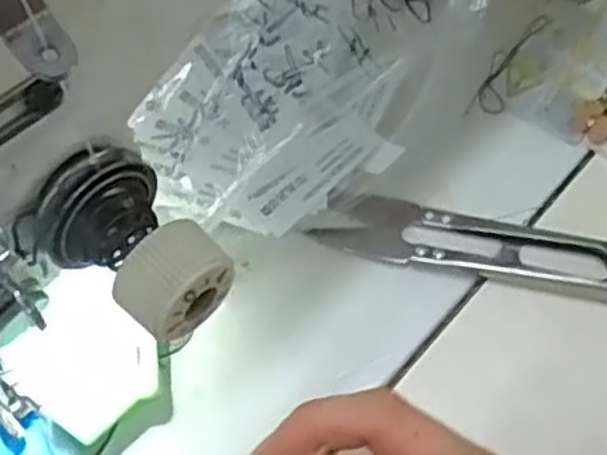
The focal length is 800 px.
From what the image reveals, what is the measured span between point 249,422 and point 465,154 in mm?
130

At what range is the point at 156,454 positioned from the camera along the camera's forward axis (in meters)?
0.250

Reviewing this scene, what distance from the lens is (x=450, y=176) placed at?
302mm

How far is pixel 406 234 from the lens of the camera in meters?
0.285

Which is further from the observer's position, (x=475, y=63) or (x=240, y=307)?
(x=475, y=63)

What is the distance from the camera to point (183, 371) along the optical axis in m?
0.263

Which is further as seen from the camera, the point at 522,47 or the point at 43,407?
the point at 522,47

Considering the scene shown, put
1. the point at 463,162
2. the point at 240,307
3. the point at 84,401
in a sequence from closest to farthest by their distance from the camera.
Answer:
the point at 84,401 < the point at 240,307 < the point at 463,162

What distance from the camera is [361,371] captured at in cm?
26.5

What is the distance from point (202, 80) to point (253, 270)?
75 millimetres

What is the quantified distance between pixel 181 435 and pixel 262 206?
0.264 feet

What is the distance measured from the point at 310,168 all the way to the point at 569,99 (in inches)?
4.33

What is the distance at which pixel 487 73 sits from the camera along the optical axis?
0.322 meters

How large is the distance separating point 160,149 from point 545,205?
143mm

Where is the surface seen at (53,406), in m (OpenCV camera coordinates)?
(-0.076, 0.055, 0.247)

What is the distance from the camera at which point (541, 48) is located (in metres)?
0.329

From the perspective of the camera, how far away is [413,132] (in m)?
0.300

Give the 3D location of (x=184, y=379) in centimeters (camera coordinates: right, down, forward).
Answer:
(-3.9, 5.0, 26.2)

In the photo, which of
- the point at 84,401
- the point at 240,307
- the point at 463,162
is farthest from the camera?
the point at 463,162

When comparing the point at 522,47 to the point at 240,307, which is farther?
the point at 522,47

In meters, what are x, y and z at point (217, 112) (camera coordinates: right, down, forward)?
(-0.031, -0.042, 0.293)

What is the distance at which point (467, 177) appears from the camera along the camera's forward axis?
0.992ft
